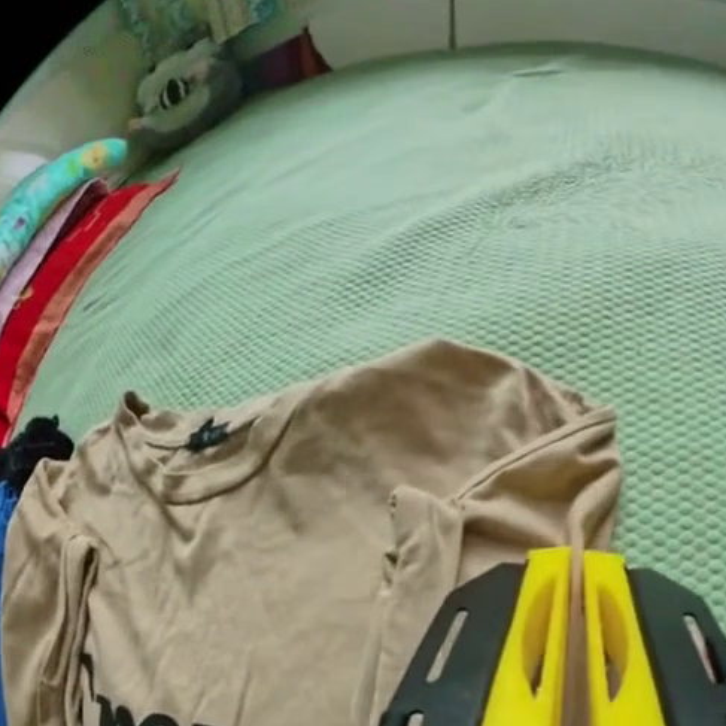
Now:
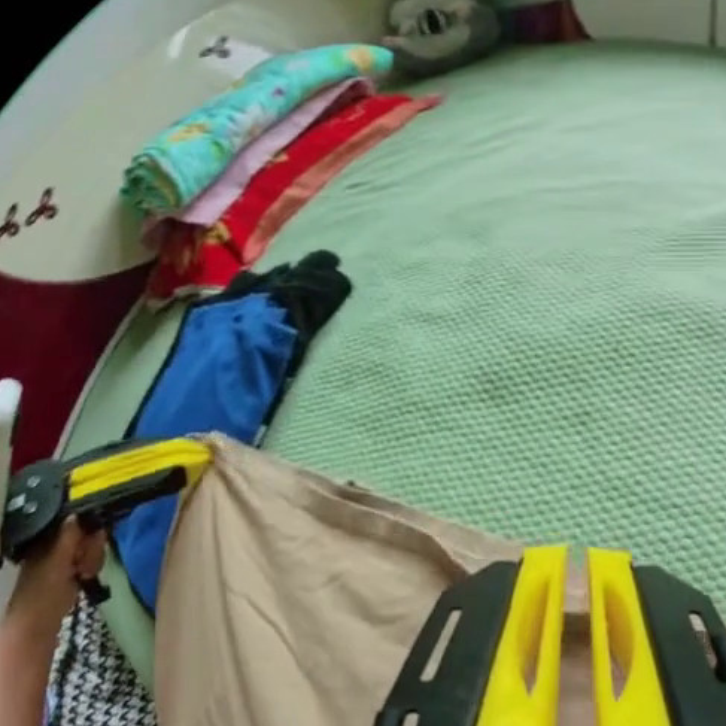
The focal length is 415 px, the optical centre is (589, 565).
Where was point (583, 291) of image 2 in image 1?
[256, 383]
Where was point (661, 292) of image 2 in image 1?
[332, 356]
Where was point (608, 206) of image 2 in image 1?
[292, 261]
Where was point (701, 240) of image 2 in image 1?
[383, 270]
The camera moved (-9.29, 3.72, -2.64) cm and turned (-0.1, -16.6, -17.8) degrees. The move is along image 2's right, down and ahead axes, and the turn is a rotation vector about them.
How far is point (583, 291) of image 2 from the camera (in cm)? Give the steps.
Match in image 1: (256, 383)
Lens distortion: too large to triangulate
Depth ≈ 25.9 cm
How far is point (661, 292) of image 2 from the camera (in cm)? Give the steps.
Match in image 1: (332, 356)
Lens distortion: too large to triangulate
Depth ≈ 24.9 cm
